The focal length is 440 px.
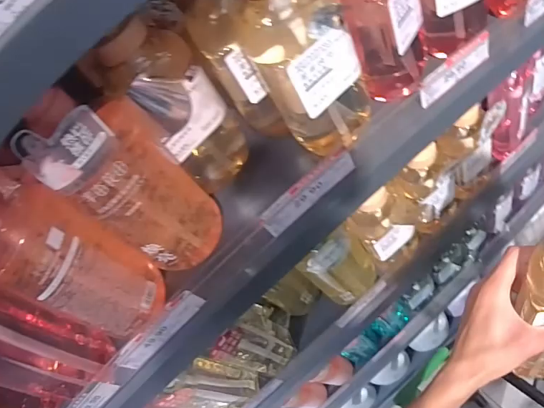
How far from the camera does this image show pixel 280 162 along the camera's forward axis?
47.8cm

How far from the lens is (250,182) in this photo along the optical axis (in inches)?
18.85

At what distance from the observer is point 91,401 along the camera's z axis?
394 mm

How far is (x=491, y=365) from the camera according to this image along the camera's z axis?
12.27 inches

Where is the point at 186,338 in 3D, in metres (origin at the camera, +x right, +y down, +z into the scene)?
(-0.092, 0.131, 0.426)

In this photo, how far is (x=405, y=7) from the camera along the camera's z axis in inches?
13.43

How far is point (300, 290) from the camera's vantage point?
0.67m

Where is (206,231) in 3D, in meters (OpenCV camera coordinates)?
(-0.066, 0.026, 0.432)

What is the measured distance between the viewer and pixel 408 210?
576 mm

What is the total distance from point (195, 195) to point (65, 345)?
0.25 m

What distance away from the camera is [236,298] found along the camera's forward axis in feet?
1.38

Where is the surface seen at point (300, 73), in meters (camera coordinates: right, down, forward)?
(0.018, -0.100, 0.330)

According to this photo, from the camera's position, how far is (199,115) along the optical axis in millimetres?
391
